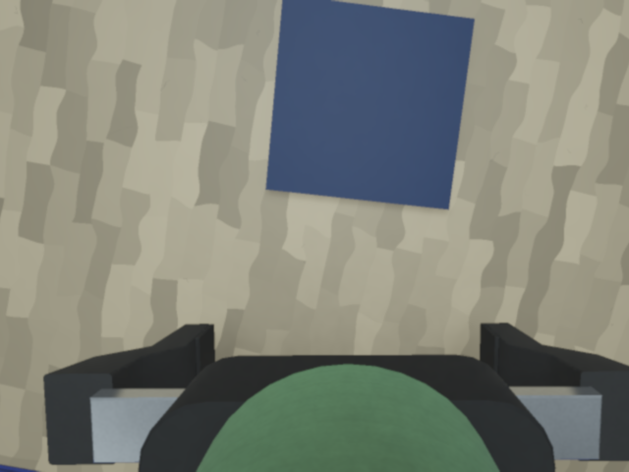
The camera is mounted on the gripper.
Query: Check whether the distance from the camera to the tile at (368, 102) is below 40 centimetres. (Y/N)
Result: Y.
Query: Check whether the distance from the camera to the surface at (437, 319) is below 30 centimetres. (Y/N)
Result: Y.
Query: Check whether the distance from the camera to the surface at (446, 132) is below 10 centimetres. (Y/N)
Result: N.
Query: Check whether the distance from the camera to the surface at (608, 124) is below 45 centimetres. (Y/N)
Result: Y.
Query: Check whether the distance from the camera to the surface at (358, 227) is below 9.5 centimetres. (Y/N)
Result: N.
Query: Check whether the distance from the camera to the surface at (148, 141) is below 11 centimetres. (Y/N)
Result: N.
